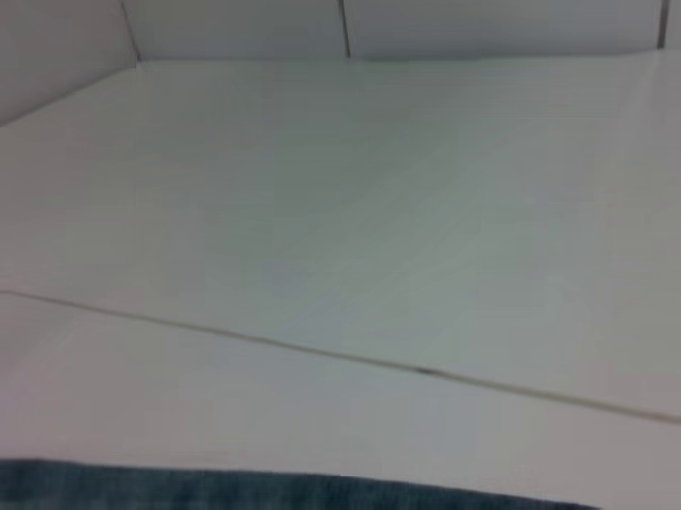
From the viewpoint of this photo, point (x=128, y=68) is 1020 millimeters away.
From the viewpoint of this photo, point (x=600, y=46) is 760 millimeters away.
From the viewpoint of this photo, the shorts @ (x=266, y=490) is 295 millimeters away.
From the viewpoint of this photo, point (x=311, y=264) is 457 millimeters away.
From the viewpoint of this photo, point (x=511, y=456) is 292 millimeters away.
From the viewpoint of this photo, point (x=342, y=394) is 341 millimeters away.
